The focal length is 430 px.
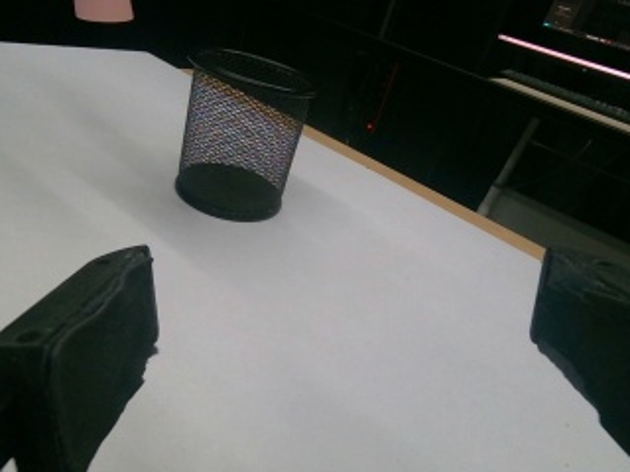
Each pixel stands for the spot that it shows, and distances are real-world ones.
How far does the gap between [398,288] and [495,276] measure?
107mm

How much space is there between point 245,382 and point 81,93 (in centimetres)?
37.3

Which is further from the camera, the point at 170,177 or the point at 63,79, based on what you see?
the point at 63,79

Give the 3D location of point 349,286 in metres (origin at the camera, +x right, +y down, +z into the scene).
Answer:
(0.022, 0.033, 0.278)

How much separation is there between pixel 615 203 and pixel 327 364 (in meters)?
1.64

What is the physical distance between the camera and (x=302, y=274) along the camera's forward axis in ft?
0.90

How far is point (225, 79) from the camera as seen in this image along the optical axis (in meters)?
0.26

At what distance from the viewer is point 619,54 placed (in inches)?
52.12

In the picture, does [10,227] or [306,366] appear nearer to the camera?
[306,366]

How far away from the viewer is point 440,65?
108.7cm

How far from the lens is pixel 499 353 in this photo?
0.26m

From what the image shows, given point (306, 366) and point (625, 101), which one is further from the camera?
point (625, 101)

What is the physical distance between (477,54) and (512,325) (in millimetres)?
1374

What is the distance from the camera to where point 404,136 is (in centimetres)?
182.0

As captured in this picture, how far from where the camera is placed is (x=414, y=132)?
1.79 m

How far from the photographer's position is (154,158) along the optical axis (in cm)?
35.1

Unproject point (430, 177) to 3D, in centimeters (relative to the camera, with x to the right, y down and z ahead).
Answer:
(47.2, -23.8, 176.7)

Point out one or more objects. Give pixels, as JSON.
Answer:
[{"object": "mesh cup", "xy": [243, 134]}]
